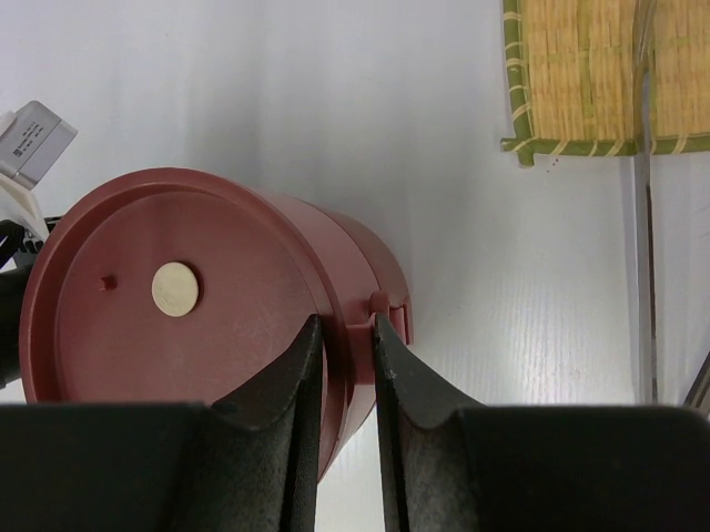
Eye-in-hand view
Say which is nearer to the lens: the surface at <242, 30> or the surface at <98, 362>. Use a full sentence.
The surface at <242, 30> and the surface at <98, 362> differ in depth, and the closer of them is the surface at <98, 362>.

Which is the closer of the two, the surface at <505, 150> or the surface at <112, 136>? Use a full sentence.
When the surface at <505, 150> and the surface at <112, 136> are compared by distance to the camera, the closer is the surface at <505, 150>.

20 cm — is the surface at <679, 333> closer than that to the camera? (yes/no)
No

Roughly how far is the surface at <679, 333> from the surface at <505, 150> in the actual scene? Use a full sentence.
The distance from the surface at <679, 333> to the surface at <505, 150> is 15.1 cm.

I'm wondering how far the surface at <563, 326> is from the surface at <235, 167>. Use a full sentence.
A straight line from the surface at <235, 167> to the surface at <563, 326> would be 25.6 cm long.

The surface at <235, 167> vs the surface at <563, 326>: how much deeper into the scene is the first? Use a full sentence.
The difference in camera distance, the surface at <235, 167> minus the surface at <563, 326>, is 5.9 cm.

